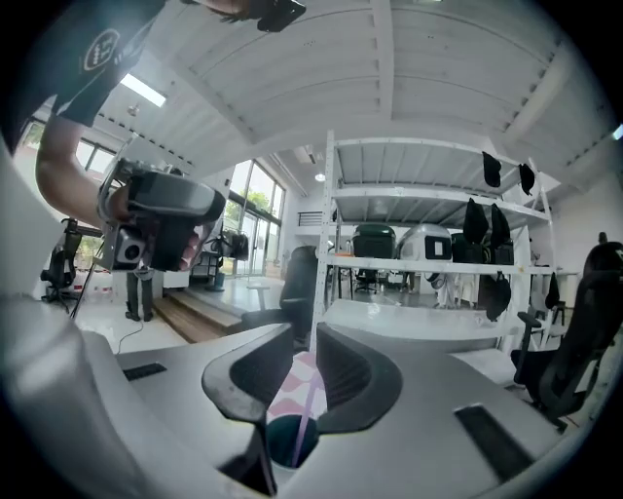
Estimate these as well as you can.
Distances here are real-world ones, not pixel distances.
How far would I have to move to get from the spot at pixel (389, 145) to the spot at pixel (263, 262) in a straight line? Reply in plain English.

Somewhere around 5.73 meters.

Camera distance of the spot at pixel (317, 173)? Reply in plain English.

I'd say 6.04 meters.

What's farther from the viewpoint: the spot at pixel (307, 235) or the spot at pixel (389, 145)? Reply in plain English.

The spot at pixel (307, 235) is deeper.

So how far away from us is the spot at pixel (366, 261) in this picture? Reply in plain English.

Around 0.79 meters.

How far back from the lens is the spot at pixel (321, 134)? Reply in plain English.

It's roughly 1.64 meters from the lens.

